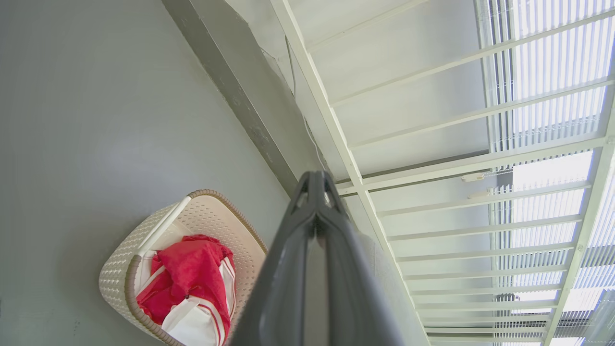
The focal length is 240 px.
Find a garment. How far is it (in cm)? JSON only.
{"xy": [186, 296], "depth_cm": 41.6}
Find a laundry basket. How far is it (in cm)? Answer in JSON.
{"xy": [203, 215], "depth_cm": 48.9}
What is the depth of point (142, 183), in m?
0.46
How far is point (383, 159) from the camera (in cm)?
114.6
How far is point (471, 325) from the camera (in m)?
1.40
